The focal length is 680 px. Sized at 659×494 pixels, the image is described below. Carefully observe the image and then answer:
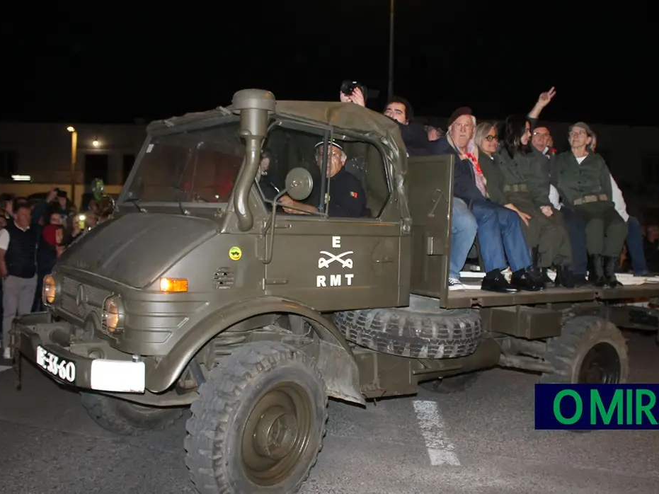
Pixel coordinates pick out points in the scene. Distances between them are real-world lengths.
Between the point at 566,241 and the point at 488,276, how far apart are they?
1.18m

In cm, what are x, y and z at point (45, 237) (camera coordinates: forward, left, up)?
(926, 381, 13)

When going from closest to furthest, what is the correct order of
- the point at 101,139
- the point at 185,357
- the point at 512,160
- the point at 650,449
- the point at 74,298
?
the point at 185,357 < the point at 74,298 < the point at 650,449 < the point at 512,160 < the point at 101,139

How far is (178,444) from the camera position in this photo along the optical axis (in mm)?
5775

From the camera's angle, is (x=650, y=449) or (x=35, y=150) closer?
(x=650, y=449)

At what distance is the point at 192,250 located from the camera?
4.36 m

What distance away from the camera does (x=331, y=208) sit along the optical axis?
5.09 m

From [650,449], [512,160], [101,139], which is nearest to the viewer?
[650,449]

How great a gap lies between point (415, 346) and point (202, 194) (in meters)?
1.97

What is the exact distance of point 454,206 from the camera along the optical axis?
602 centimetres

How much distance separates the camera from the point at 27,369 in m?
8.51

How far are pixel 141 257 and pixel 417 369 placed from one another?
96.9 inches

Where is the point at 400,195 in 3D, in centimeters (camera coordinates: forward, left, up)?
(546, -58, 41)

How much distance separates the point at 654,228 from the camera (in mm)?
13599

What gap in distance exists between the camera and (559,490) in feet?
16.1

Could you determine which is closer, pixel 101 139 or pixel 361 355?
pixel 361 355

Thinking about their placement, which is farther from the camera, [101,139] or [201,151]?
[101,139]

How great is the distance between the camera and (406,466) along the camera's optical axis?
5.37 m

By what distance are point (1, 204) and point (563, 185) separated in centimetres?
819

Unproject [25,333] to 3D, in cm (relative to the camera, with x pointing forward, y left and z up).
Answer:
(508, 223, -64)

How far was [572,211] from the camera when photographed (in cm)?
730

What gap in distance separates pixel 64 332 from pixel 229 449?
5.75 ft

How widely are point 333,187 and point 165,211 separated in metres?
1.28
